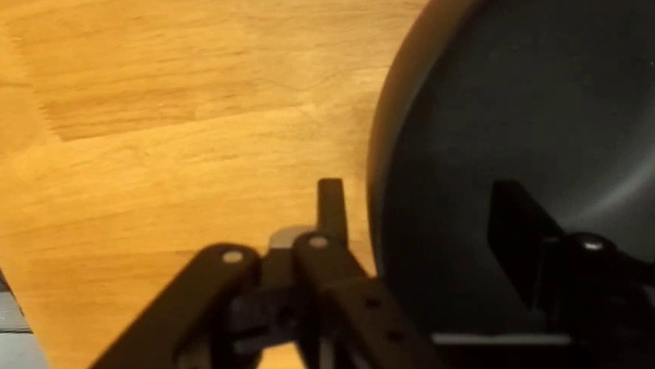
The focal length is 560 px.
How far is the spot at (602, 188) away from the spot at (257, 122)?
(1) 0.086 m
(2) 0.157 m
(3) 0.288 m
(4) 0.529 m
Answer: (2) 0.157 m
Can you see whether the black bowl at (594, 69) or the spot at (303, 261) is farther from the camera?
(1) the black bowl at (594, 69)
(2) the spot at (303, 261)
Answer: (1) the black bowl at (594, 69)
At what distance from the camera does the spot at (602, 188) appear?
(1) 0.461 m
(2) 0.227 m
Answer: (2) 0.227 m
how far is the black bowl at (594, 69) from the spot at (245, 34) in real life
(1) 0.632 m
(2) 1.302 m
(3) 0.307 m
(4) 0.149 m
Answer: (4) 0.149 m
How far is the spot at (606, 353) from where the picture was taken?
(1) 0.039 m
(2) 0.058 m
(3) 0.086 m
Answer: (3) 0.086 m
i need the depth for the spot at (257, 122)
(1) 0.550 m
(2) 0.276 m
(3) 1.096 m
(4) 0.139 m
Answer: (2) 0.276 m
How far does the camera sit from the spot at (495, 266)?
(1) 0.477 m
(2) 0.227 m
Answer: (2) 0.227 m
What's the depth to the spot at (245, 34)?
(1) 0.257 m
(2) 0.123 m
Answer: (1) 0.257 m
